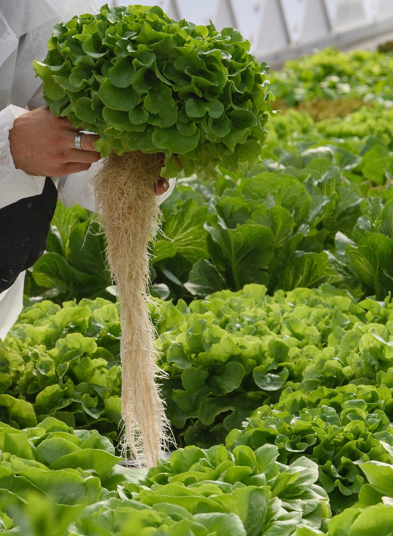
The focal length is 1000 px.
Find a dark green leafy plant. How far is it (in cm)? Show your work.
Pixel: (158, 88)
Opposite edges: (48, 52), (265, 120)
Apparent size = √((265 - 48)² + (120 - 52)²) = 227 px
Actual size ≈ 25.9 cm
Depth = focal length × actual size / apparent size = 1000 × 25.9 / 227 = 114.1 cm
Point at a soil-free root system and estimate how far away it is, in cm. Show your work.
Pixel: (131, 281)
Opposite edges: (127, 152), (148, 466)
Apparent size = √((148 - 127)² + (466 - 152)²) = 315 px
Actual size ≈ 40.2 cm
Depth = focal length × actual size / apparent size = 1000 × 40.2 / 315 = 127.6 cm
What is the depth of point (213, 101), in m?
1.137
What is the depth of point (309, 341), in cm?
151.5
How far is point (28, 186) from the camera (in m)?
1.233
